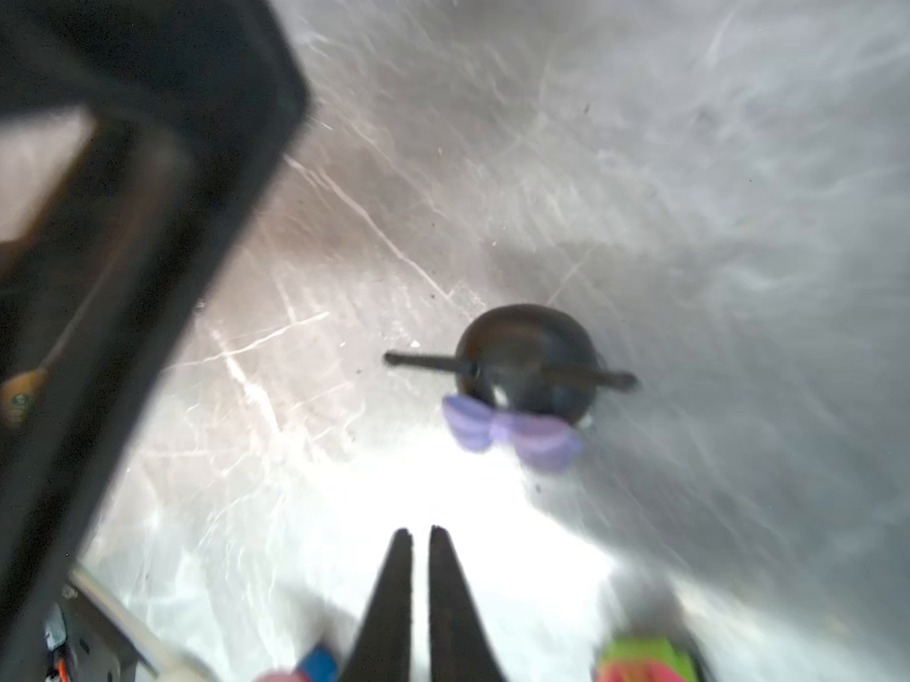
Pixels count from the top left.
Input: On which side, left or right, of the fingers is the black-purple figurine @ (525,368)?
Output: right
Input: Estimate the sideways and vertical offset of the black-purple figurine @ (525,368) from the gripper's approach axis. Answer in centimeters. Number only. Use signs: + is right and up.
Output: 2.5, 3.8
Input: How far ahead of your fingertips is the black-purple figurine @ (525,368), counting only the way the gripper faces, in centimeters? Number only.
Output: 1.8
